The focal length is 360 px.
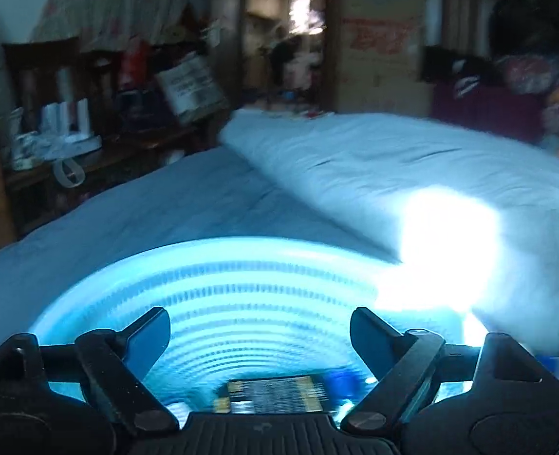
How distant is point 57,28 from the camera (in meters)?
1.30

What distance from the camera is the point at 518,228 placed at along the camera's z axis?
1.656 ft

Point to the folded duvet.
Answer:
(424, 175)

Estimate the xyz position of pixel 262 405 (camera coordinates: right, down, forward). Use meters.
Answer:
(-0.014, 0.158, 0.297)

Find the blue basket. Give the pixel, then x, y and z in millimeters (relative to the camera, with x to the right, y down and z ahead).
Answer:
(205, 282), at (-78, 59, 380)

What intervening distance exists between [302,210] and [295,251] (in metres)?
0.34

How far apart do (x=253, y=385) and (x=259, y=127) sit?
890 mm

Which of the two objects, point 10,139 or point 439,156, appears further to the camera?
point 10,139

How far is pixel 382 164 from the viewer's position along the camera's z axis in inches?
30.60

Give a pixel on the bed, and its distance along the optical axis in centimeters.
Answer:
[108, 224], 62.1 centimeters

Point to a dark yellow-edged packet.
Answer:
(271,394)

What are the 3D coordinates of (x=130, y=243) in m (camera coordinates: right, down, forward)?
(-0.248, 0.027, 0.571)

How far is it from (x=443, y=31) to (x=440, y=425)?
7.177 feet

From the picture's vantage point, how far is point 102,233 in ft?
1.92

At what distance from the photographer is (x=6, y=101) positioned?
1.13 meters

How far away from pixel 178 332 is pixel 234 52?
2.43 m

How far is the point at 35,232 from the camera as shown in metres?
0.56

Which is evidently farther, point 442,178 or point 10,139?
point 10,139

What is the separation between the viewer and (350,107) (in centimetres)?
161.2

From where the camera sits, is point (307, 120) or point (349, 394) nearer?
point (349, 394)

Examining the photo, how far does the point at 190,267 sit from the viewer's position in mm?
374
